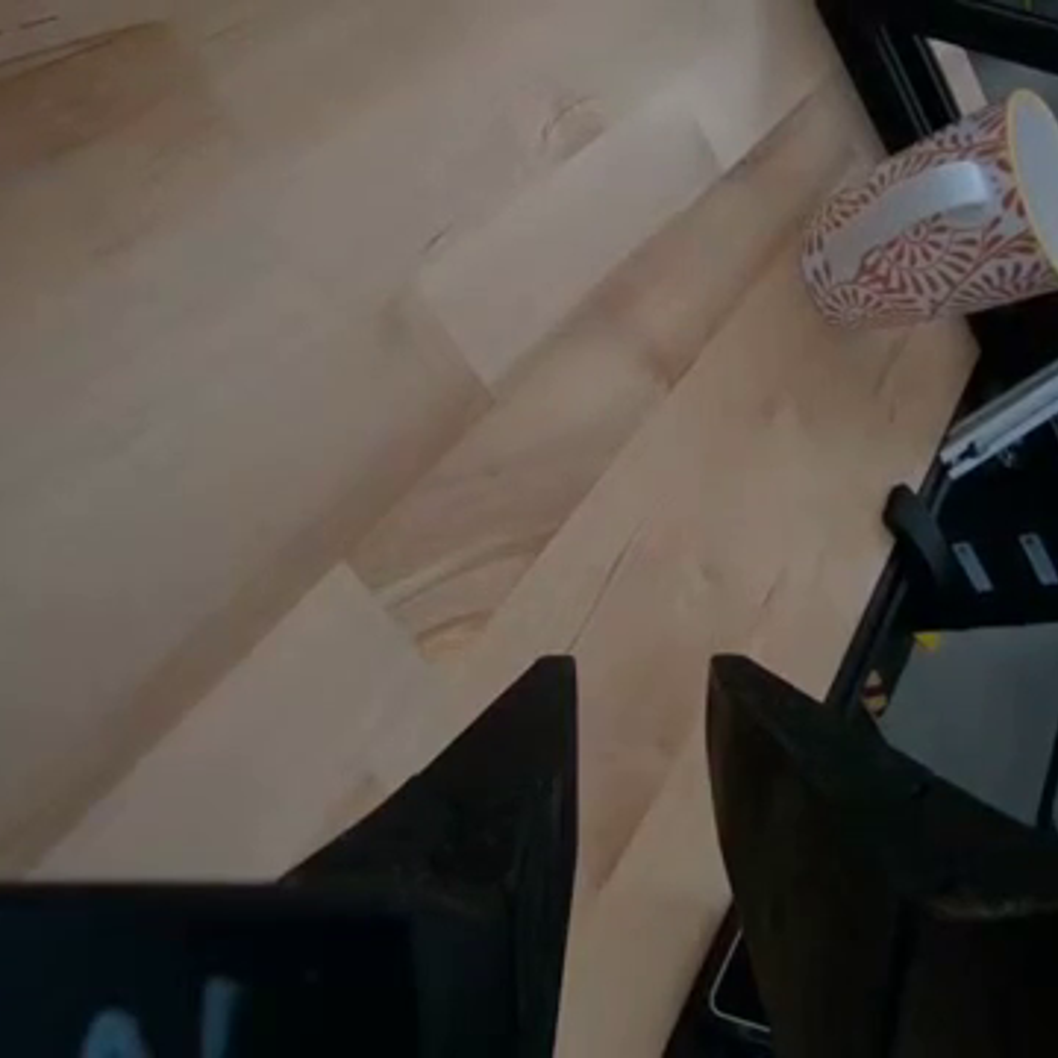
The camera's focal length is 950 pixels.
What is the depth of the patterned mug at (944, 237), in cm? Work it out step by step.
Real size ~ 7.3 cm
Opposite edges: (920, 145), (964, 309)
Apparent size = sqrt((964 - 920)**2 + (309 - 145)**2) = 170 px
Depth = focal length * real size / apparent size = 950 * 7.3 / 170 = 40.8 cm
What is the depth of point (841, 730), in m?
0.083
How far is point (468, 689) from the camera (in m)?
0.287
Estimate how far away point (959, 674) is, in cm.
239.2
